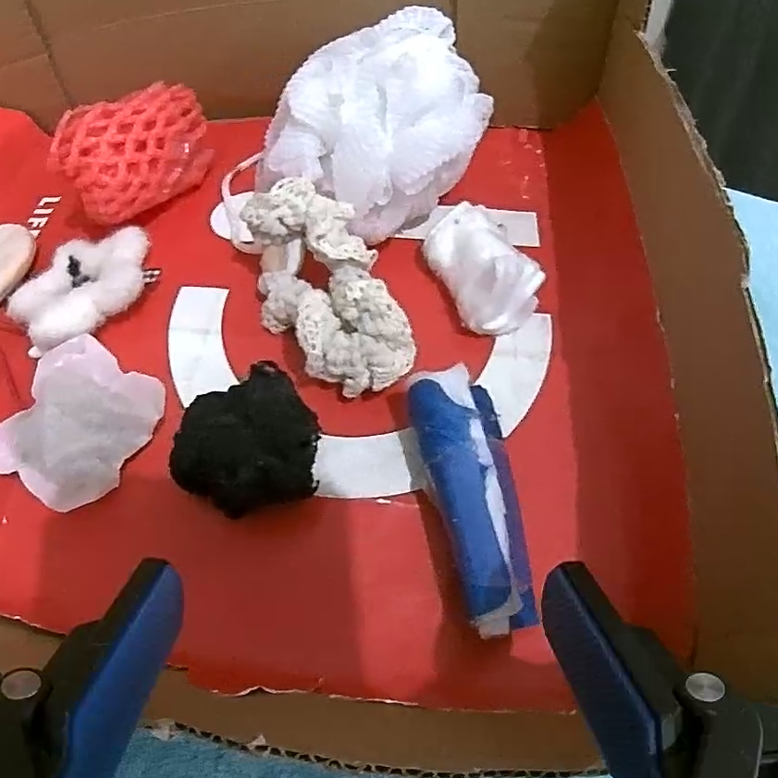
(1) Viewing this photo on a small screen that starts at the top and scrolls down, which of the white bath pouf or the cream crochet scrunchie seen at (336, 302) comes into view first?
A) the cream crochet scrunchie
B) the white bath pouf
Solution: B
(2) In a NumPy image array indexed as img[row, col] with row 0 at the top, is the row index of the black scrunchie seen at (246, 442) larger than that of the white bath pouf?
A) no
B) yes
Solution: B
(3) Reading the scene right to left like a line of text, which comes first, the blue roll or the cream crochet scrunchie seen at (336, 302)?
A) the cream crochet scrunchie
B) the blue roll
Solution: B
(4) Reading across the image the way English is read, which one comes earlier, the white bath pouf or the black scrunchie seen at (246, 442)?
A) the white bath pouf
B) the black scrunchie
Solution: B
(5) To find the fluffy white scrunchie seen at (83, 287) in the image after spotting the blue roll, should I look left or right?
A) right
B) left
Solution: B
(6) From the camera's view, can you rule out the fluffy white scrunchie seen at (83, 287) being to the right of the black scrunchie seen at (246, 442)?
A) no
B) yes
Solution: B
